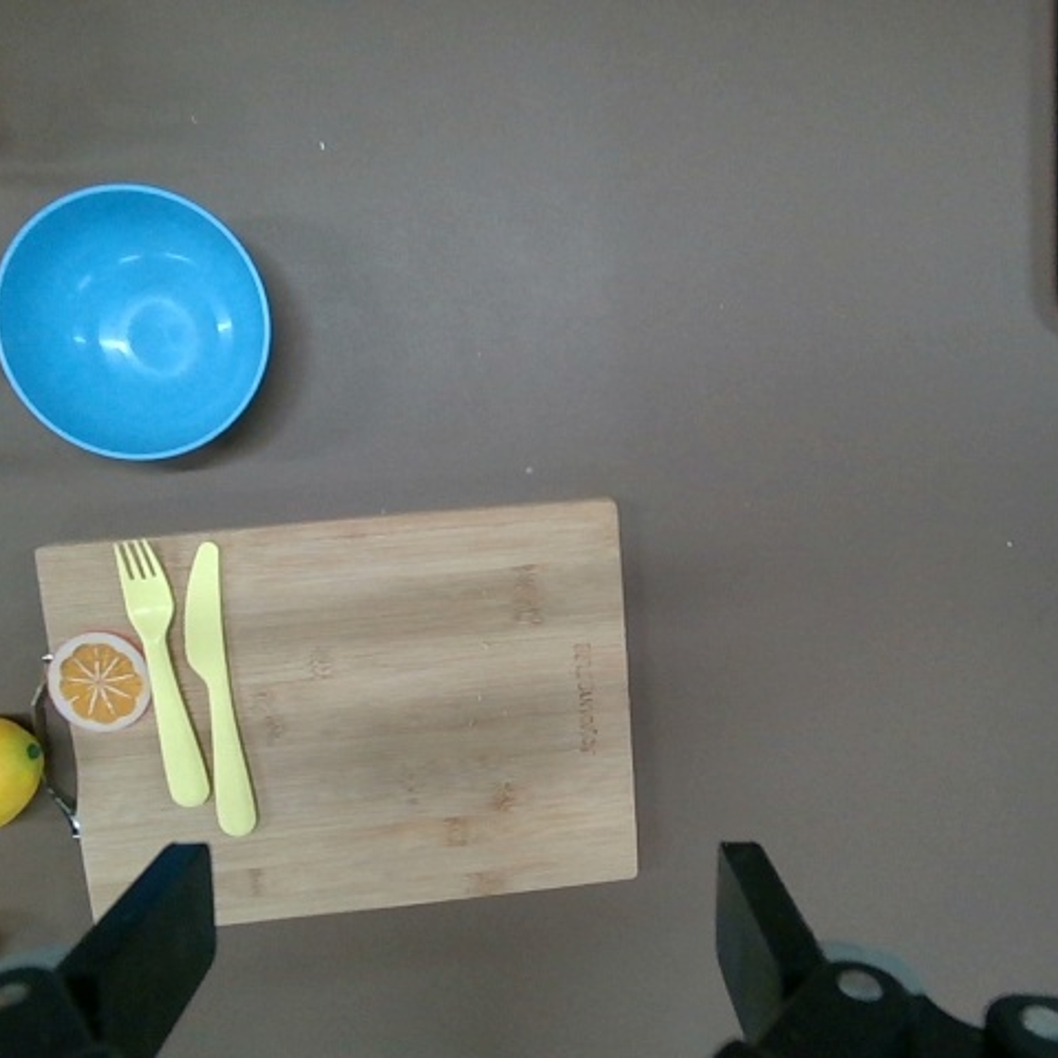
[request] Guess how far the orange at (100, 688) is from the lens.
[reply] 480 mm.
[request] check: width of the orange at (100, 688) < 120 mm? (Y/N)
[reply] Y.
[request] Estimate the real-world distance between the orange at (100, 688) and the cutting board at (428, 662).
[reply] 185 mm.
